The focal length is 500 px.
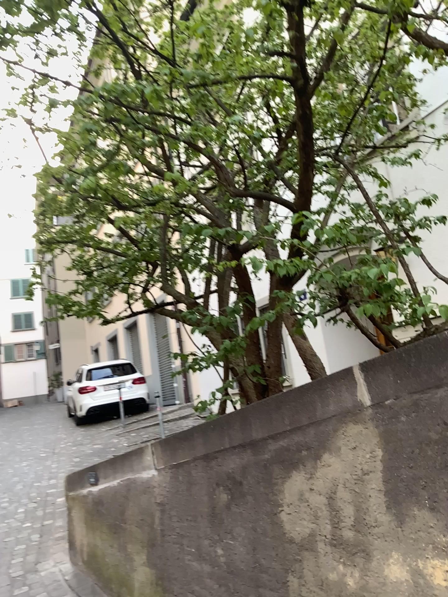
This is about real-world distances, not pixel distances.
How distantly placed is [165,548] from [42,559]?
1.72 m

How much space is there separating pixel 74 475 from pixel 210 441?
5.39 feet

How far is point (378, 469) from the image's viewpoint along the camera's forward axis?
1.60 m

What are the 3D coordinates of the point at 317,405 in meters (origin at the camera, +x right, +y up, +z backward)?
(0.34, -0.40, -1.83)

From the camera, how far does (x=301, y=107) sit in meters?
2.04

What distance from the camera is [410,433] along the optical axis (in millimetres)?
1514

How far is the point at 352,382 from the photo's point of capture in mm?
1701

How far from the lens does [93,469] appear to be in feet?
11.1

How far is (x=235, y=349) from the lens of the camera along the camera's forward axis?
85.7 inches

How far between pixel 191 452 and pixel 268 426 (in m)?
0.60

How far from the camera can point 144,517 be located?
2791mm

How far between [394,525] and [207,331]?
3.90 ft

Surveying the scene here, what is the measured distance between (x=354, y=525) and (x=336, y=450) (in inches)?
9.5

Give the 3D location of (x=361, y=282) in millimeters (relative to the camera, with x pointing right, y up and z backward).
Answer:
(450, 48, -1643)

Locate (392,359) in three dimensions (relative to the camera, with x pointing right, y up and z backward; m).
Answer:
(0.53, -0.20, -1.58)

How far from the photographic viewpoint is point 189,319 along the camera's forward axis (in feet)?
8.01

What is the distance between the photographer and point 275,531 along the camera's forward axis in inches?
76.9

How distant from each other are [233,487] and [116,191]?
5.08 ft
